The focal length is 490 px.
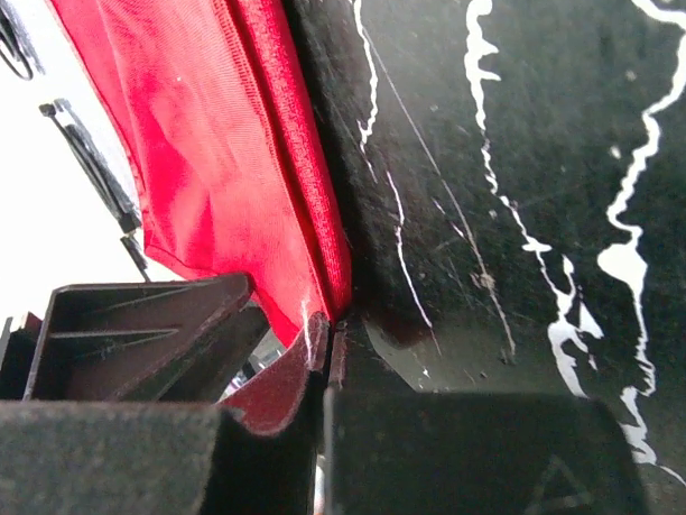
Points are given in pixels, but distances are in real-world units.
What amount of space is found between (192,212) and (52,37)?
206 mm

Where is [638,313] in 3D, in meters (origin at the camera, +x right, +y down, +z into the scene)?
(0.045, 0.009, 0.072)

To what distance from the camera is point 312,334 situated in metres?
0.12

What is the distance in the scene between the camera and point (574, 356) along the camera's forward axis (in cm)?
8.9

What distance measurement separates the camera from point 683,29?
0.05 meters

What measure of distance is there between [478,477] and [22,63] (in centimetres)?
62.9

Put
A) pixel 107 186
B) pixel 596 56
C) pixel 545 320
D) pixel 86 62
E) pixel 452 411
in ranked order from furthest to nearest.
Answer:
pixel 107 186 → pixel 86 62 → pixel 545 320 → pixel 596 56 → pixel 452 411

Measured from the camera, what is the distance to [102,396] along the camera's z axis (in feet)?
0.61

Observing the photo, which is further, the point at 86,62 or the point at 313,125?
the point at 86,62

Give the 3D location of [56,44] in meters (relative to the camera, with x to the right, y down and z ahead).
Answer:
(-0.197, -0.147, 0.342)

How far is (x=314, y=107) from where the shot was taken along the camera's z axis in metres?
0.12

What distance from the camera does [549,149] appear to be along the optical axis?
70 mm

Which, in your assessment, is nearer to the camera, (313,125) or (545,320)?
(545,320)

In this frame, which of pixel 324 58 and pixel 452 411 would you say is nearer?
pixel 452 411

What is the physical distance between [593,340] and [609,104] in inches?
1.66

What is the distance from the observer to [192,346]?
7.75 inches

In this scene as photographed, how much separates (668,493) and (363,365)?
62mm

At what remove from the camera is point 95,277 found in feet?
2.33

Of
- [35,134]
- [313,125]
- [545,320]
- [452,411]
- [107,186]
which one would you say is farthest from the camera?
[35,134]

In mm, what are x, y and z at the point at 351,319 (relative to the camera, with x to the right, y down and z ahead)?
(3, 18, 138)

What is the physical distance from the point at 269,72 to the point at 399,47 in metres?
0.04

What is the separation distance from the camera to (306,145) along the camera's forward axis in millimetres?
117

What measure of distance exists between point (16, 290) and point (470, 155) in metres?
0.73
